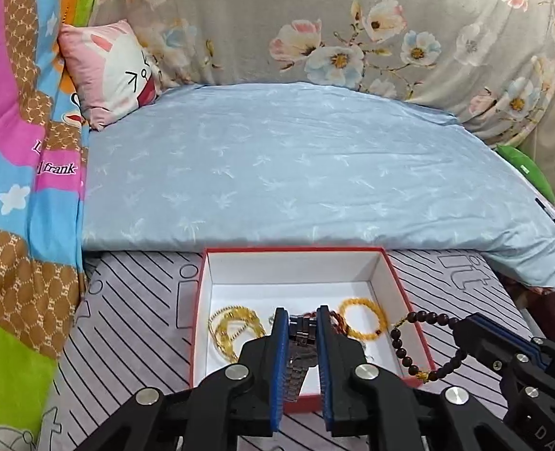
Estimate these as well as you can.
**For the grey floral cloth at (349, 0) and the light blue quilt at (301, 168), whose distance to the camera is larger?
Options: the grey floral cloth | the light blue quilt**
the grey floral cloth

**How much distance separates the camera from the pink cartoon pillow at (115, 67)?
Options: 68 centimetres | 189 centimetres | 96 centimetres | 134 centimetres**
68 centimetres

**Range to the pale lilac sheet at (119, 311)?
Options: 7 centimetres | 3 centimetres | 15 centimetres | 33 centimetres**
33 centimetres

